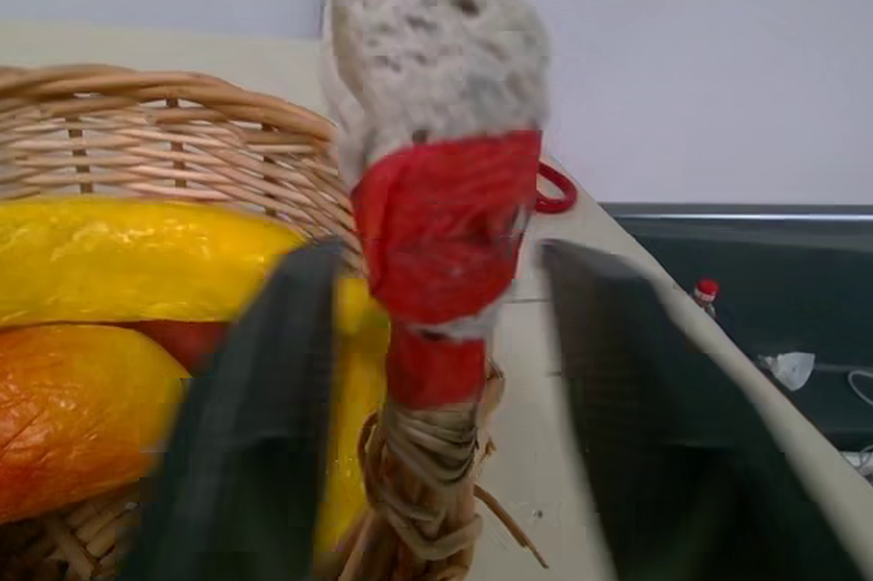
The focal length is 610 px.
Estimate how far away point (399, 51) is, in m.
0.069
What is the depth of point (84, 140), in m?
0.207
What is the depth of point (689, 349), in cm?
7.0
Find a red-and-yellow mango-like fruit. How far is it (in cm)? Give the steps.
Position in the image: (17, 423)
Edges: (11, 332), (50, 509)
Apparent span = √((50 − 11)² + (509 − 332)²) = 181 px
True span ≈ 4.4 cm
Depth = focal length × true span ÷ apparent span = 610 × 4.4 ÷ 181 = 14.8 cm
